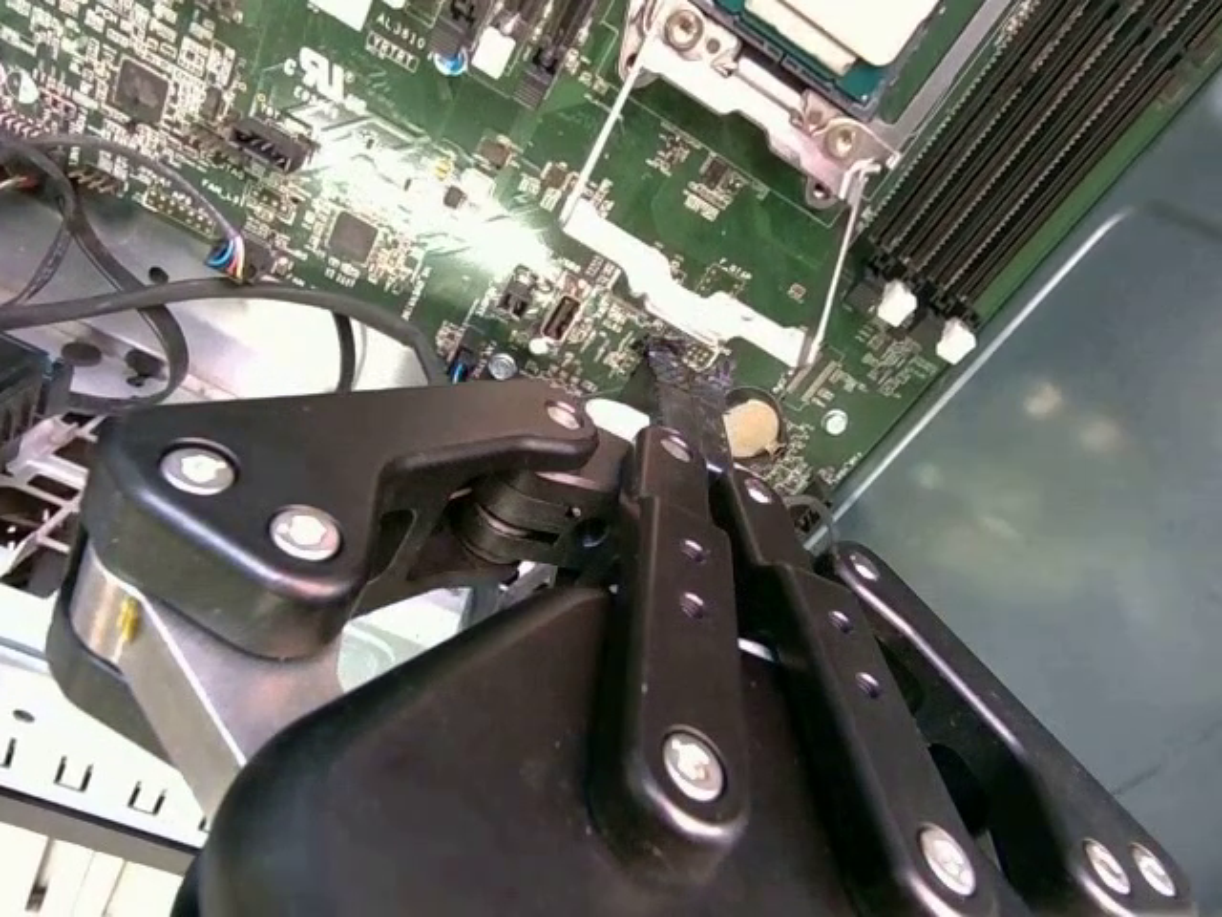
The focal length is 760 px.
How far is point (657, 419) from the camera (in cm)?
14.3
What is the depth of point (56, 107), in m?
0.187
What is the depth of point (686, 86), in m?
0.174
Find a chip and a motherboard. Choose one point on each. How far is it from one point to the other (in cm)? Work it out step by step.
Chip: at (142, 90), depth ≈ 18.4 cm
Motherboard: at (799, 190), depth ≈ 19.4 cm
Gap across the image ≈ 16.5 cm
Depth gap = 19.4 - 18.4 = 1.0 cm
Total distance = √(gap across the image² + depth gap²) = √(16.5² + 1.0²) = 16.5 cm
